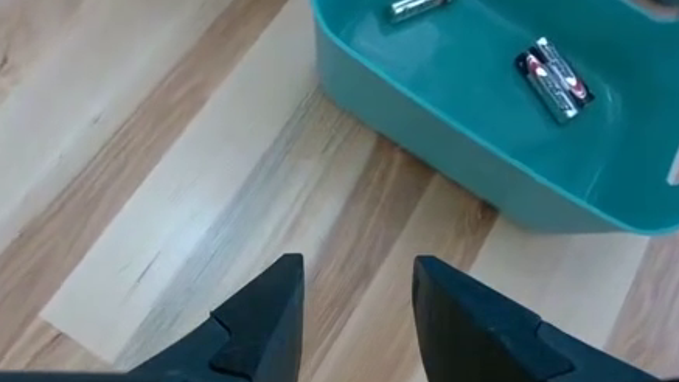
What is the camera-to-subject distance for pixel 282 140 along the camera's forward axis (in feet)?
0.916

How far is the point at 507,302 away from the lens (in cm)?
8.3

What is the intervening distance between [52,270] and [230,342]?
219mm

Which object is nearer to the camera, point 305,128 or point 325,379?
point 325,379

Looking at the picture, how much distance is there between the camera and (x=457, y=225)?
28.3 cm

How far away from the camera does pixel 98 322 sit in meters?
0.240

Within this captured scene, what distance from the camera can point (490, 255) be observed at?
28.1 centimetres

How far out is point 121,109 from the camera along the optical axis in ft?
0.883

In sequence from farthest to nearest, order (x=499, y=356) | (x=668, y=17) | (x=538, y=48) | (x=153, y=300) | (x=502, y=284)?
(x=668, y=17), (x=538, y=48), (x=502, y=284), (x=153, y=300), (x=499, y=356)

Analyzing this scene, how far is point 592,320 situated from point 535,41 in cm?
17.0

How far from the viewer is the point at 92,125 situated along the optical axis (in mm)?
264

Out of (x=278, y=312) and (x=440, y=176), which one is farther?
(x=440, y=176)

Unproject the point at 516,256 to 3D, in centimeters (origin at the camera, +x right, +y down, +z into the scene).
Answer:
(9.8, 3.7, 28.4)

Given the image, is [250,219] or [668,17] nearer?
[250,219]

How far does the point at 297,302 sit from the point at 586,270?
0.248 meters

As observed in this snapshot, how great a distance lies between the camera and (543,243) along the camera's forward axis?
28.8cm

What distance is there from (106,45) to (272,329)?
0.853ft

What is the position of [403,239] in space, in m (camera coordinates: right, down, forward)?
(0.034, 0.027, 0.276)

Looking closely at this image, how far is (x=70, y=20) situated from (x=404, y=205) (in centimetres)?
21.5

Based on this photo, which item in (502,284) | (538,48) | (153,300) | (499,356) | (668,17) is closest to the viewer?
(499,356)

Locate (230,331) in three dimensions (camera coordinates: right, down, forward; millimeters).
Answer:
(-15, 20, 70)

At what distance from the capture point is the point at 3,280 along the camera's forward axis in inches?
9.35

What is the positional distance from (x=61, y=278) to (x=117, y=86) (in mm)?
107
